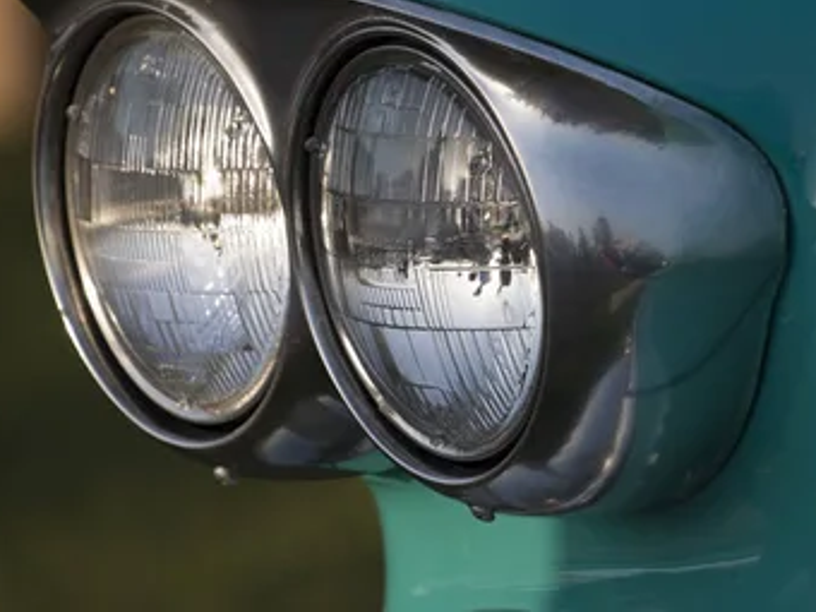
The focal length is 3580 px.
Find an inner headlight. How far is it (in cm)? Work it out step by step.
Position in the image: (430, 255)
Edges: (382, 49), (474, 457)
Size in the image = √((474 − 382)² + (457 − 49)²) = 418 px
Actual size ≈ 14.2 cm
Distance = focal length × actual size ÷ size in the image = 3580 × 14.2 ÷ 418 = 121.6 cm
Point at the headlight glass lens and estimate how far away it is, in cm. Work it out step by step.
Position in the image: (176, 222)
Edges: (138, 20), (214, 423)
Size in the image = √((214 − 138)² + (423 − 20)²) = 410 px
Actual size ≈ 15.3 cm
Distance = focal length × actual size ÷ size in the image = 3580 × 15.3 ÷ 410 = 133.6 cm
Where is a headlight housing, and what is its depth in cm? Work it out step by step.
Position in the image: (378, 200)
Edges: (39, 114), (759, 366)
Size in the image = √((759 − 39)² + (366 − 114)²) = 763 px
Actual size ≈ 26.1 cm
Distance = focal length × actual size ÷ size in the image = 3580 × 26.1 ÷ 763 = 122.5 cm
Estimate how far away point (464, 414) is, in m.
1.222
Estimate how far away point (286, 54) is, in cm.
125.1
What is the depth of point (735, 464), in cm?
118.5
